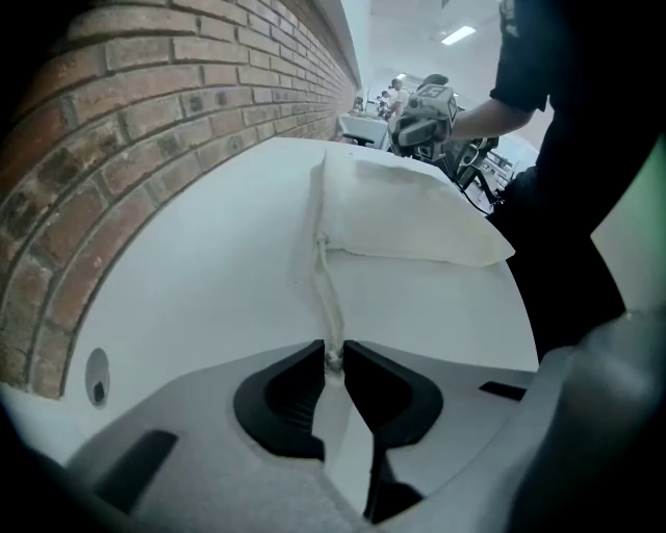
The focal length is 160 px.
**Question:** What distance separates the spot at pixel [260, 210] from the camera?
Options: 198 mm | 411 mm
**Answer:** 198 mm

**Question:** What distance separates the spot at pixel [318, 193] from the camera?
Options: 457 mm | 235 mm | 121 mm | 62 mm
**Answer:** 235 mm

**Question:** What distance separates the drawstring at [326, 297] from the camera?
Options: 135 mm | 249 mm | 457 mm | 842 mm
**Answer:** 135 mm

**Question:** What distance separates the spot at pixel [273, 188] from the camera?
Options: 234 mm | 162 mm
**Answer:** 234 mm

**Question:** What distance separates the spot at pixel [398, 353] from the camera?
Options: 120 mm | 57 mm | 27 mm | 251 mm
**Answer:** 120 mm

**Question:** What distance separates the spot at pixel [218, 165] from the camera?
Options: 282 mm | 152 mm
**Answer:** 282 mm

